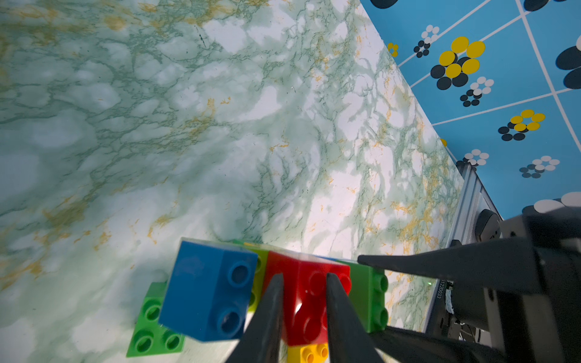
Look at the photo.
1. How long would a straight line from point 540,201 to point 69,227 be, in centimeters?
About 80.7 centimeters.
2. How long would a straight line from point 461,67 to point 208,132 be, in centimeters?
About 49.6 centimeters.
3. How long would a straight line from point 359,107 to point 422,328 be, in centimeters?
About 34.0 centimeters.
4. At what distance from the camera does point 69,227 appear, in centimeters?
About 14.8 centimeters.
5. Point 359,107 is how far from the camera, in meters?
About 0.336 meters.
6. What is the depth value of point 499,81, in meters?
About 0.394 meters.
